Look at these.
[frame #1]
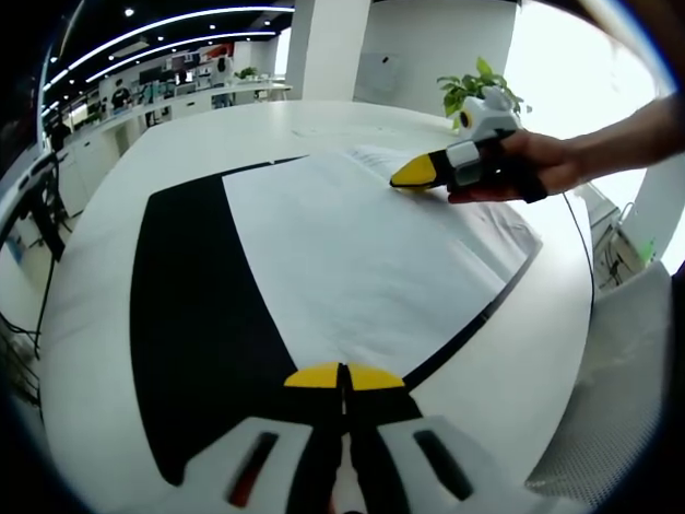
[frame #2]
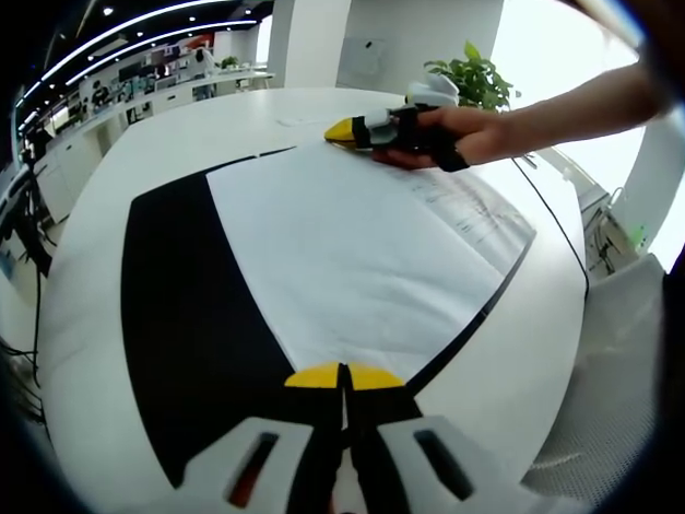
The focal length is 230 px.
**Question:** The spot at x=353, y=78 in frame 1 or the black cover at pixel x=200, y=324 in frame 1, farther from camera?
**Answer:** That's the spot at x=353, y=78 in frame 1.

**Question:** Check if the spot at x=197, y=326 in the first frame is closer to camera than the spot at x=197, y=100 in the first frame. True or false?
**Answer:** True.

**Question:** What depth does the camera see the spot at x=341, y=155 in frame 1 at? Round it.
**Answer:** Roughly 0.32 metres.

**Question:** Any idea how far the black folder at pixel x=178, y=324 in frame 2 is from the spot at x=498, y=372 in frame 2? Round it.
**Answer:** Just about 0.23 metres.

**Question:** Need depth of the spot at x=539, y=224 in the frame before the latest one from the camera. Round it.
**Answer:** Somewhere near 0.31 metres.

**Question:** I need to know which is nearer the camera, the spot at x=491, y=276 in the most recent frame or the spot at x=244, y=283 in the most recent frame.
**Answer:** The spot at x=244, y=283 in the most recent frame sits closer.

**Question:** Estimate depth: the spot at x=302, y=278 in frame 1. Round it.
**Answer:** Depth: 0.16 metres.

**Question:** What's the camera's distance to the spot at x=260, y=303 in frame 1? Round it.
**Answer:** Somewhere near 0.14 metres.

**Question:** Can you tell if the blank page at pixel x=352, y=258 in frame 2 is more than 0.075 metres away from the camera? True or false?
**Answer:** True.

